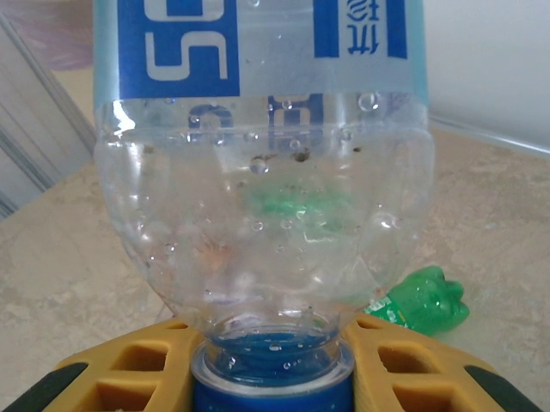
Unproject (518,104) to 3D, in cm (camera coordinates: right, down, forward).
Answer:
(39.9, -16.2, 54.4)

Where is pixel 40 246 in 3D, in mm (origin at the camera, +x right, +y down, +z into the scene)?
(-351, 65, 507)

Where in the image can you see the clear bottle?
(266, 223)

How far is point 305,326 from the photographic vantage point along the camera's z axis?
6.8 centimetres

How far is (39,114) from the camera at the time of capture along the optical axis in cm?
60.2

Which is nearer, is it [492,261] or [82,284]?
[492,261]

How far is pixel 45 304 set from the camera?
438 mm

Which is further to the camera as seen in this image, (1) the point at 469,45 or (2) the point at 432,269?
(1) the point at 469,45

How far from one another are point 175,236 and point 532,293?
0.42 metres

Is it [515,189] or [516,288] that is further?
[515,189]

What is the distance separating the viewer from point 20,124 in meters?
0.58

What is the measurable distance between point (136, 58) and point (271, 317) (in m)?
0.06

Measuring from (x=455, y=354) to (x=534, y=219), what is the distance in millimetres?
455

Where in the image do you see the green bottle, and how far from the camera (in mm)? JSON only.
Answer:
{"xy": [421, 305], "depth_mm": 310}

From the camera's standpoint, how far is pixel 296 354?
0.06 m

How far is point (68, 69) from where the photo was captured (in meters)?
0.34

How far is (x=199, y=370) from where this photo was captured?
0.203ft

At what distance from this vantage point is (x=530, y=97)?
1.730 ft

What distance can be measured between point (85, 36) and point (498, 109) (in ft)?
2.01
